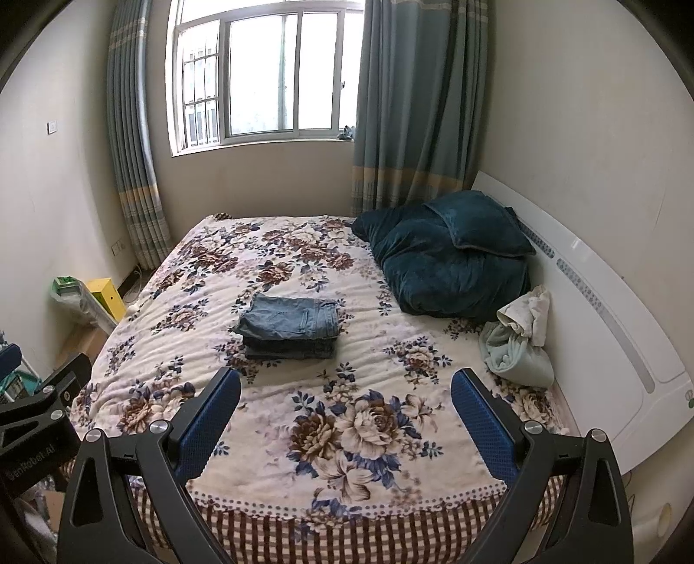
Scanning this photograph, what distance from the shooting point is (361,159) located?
160.5 centimetres

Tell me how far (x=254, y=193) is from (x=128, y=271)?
1.42m

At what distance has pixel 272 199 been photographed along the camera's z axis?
182.1 centimetres

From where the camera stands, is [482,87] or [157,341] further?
[482,87]

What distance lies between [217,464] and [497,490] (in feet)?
2.58

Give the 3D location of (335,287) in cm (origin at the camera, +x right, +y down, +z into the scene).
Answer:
(-4.0, -2.9, 118.1)

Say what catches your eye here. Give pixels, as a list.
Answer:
- white headboard (607, 330)

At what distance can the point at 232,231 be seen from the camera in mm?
1555

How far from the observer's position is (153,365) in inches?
30.45

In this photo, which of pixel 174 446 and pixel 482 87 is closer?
pixel 174 446

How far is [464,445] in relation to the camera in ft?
2.12

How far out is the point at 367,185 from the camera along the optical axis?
1.71 meters

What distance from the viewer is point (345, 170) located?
1.69 meters

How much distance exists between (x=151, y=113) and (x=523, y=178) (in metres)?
2.64

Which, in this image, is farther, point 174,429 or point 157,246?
point 157,246

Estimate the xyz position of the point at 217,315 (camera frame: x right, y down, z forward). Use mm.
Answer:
(-516, 86, 999)

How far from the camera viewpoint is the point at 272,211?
1.88 metres

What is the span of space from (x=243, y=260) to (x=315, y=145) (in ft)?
3.00
